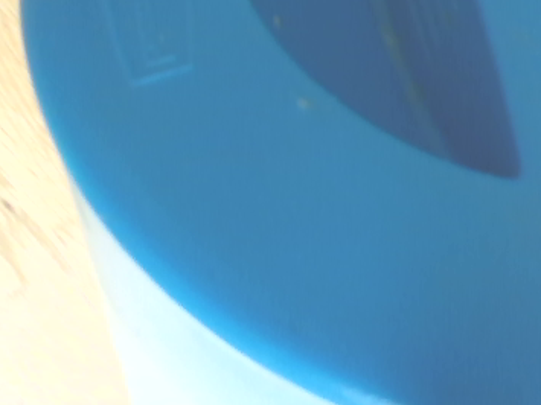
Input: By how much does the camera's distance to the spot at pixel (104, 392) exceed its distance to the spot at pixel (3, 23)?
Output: 5.0 cm
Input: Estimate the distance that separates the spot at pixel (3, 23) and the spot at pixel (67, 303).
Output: 10.5 cm
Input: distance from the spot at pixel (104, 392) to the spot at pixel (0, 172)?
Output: 9.6 cm
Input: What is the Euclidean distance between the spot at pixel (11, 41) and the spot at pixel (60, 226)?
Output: 6.8 cm
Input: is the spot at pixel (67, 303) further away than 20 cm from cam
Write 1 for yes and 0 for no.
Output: 1
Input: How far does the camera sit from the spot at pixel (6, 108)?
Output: 32.7 cm
